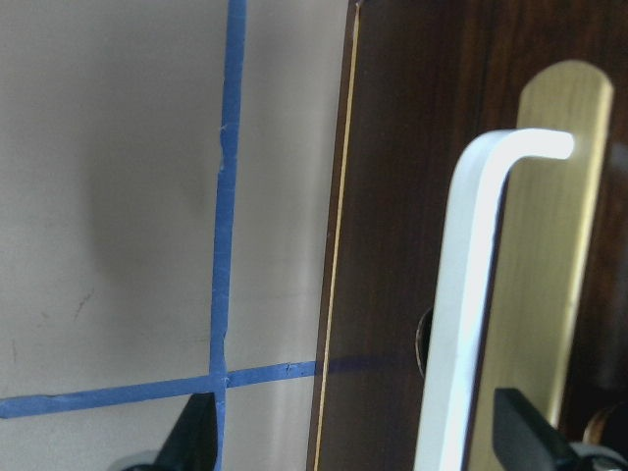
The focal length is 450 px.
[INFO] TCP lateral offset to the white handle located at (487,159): Right 3 cm
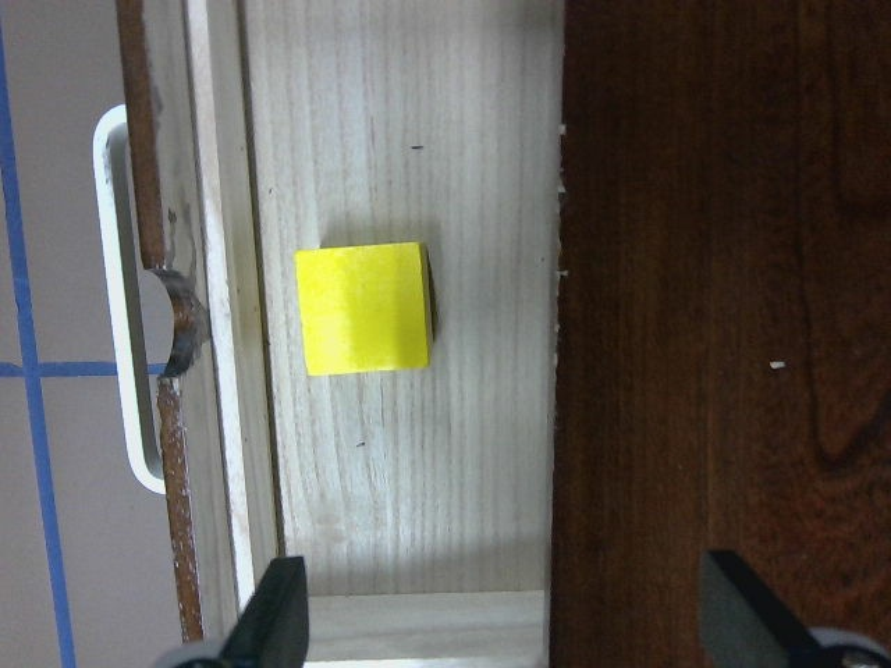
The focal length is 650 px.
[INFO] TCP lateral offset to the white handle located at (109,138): Left 15 cm
